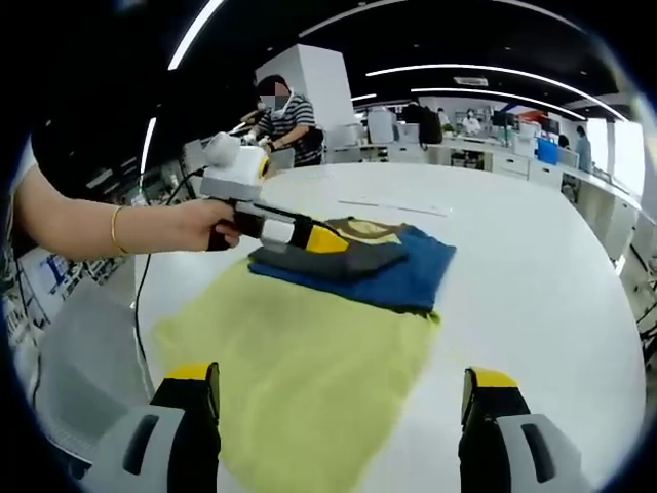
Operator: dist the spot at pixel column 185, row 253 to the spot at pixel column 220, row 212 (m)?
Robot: 0.433
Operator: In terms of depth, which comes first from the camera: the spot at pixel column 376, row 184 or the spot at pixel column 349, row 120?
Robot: spot at pixel column 376, row 184
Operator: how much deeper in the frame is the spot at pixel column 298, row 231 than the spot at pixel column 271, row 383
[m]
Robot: 0.049
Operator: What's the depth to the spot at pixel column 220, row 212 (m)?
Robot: 0.207
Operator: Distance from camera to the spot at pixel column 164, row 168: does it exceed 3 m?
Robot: Yes
